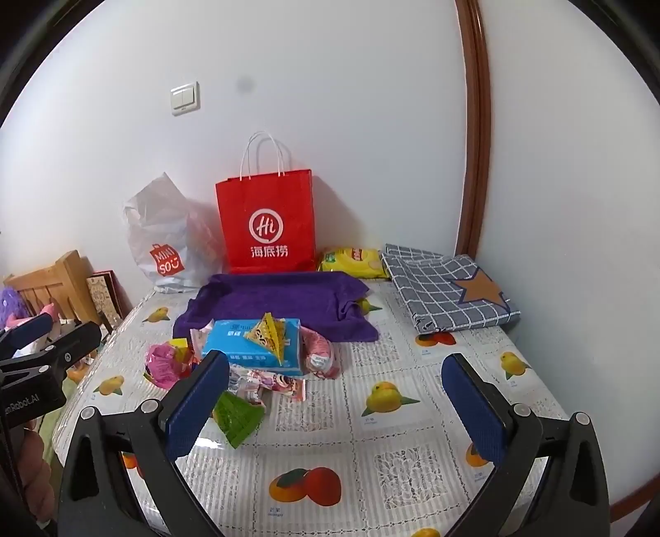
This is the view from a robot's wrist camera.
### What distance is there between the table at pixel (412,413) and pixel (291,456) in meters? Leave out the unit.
0.172

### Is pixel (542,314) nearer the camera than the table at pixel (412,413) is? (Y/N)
N.

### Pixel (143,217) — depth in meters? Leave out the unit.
0.452

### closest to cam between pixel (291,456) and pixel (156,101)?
pixel (291,456)

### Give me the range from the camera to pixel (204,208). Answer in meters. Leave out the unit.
0.635

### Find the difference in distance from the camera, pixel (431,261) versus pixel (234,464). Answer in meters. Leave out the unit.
0.456

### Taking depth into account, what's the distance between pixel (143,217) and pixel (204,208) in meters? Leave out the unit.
0.206

